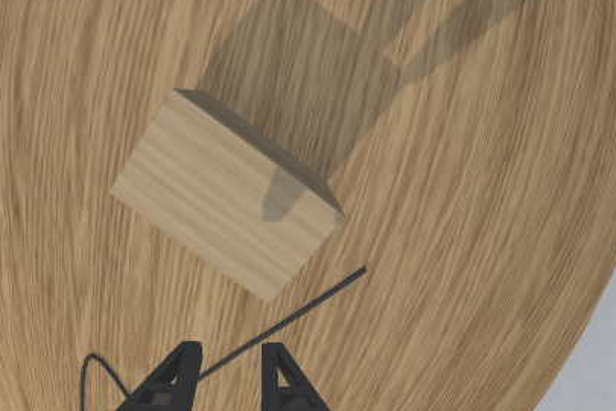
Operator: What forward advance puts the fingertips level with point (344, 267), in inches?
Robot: About 3.5 in.
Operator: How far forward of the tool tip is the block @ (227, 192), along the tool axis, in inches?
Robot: About 1.3 in.
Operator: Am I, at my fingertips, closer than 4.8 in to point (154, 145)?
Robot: Yes.
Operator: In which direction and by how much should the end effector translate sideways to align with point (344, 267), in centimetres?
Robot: Right by 5.2 cm.
